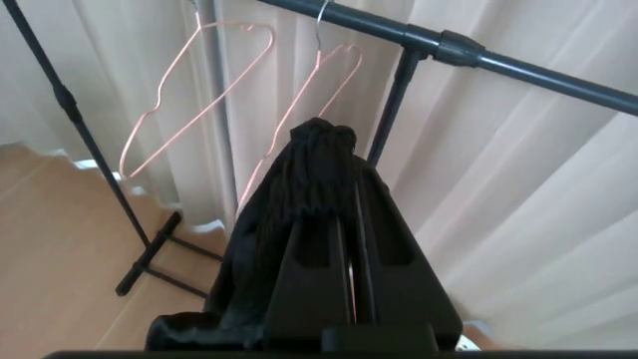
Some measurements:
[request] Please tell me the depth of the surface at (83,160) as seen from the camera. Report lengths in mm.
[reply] 1581 mm.
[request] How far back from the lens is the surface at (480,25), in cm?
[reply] 54.6 cm.
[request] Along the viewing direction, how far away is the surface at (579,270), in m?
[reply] 0.867 m.
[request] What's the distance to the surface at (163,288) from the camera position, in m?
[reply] 1.318 m.
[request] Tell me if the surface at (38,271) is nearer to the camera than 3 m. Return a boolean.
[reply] True
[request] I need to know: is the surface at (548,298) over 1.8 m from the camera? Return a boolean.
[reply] False
